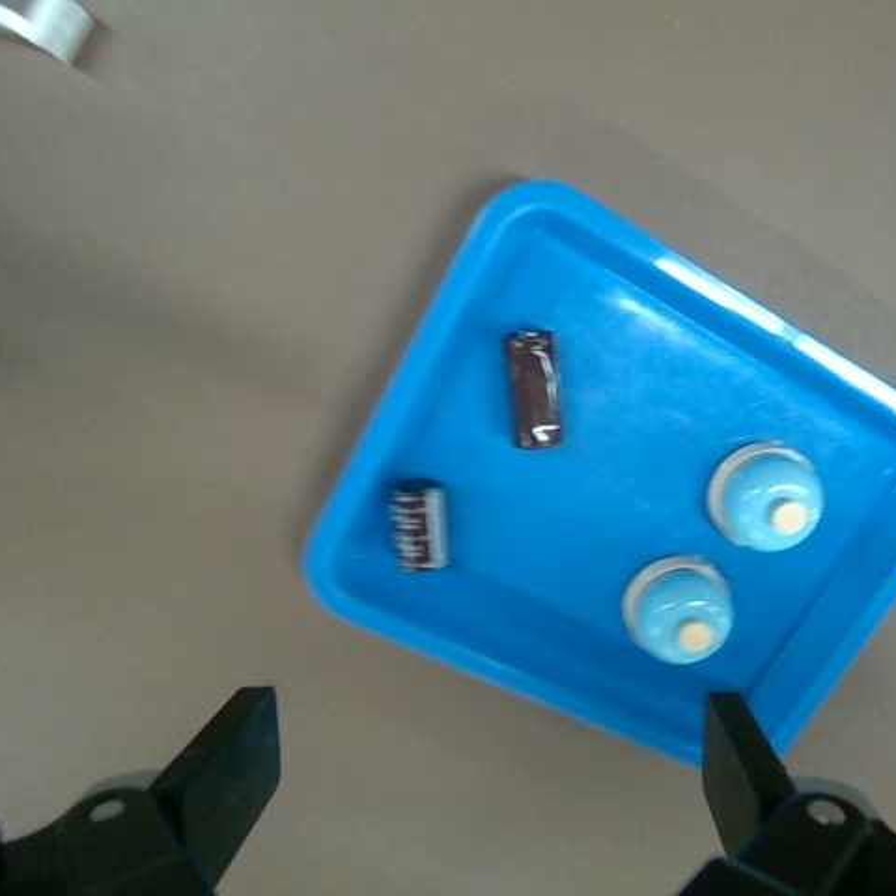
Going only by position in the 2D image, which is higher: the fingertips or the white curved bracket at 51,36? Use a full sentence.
The white curved bracket at 51,36 is higher in the 2D image.
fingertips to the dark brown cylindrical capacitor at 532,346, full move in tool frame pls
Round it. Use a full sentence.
The gripper-frame move from the fingertips to the dark brown cylindrical capacitor at 532,346 is 1 centimetre right, 10 centimetres up and 22 centimetres forward.
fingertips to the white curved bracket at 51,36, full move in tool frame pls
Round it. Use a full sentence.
The gripper-frame move from the fingertips to the white curved bracket at 51,36 is 21 centimetres left, 24 centimetres up and 18 centimetres forward.
